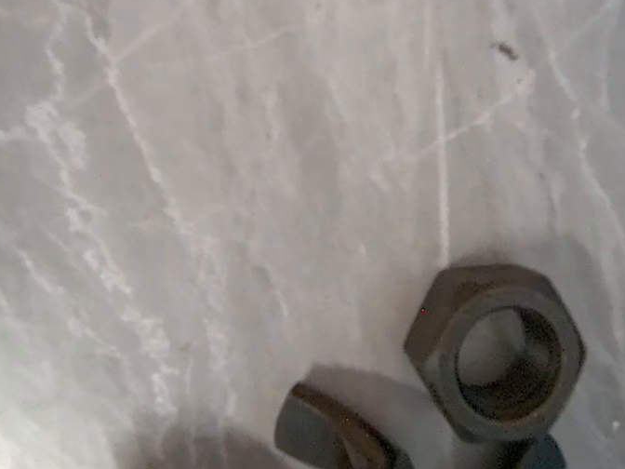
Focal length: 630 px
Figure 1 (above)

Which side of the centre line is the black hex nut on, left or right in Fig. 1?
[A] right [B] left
[A] right
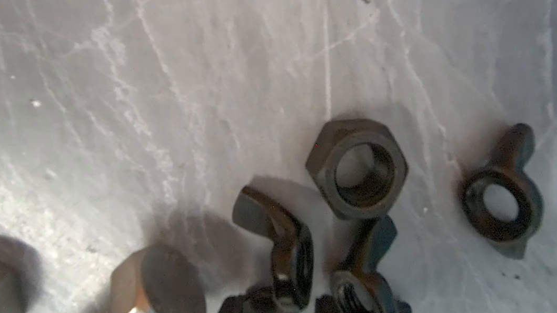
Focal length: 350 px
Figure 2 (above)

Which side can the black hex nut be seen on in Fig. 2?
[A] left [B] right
[B] right
